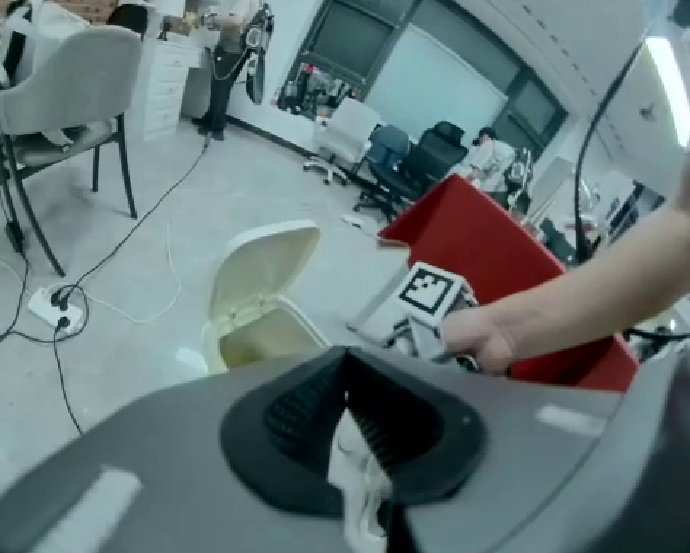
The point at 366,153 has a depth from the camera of 194 cm.
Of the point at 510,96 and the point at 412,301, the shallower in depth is the point at 412,301.
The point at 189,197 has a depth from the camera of 103 cm.
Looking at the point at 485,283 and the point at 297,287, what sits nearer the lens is the point at 485,283.
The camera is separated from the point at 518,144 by 228 cm.
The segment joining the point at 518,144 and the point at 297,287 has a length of 351 cm.
